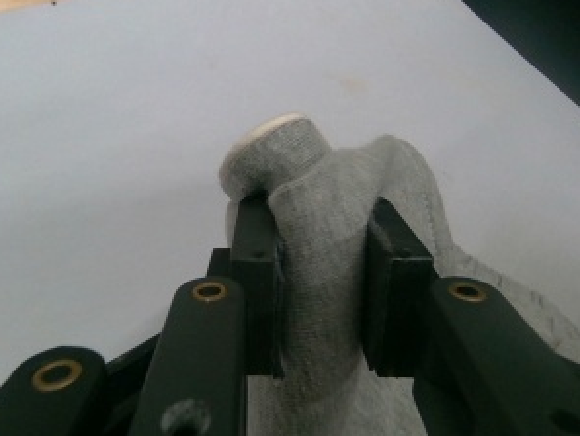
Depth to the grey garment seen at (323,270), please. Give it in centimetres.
Estimated at 8.9cm.
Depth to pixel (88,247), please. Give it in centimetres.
Estimated at 18.9cm.
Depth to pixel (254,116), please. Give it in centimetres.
Estimated at 26.8cm.
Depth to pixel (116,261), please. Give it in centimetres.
Estimated at 19.0cm.
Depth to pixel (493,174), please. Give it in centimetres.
Estimated at 33.4cm.
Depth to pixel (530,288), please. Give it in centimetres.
Estimated at 28.8cm.
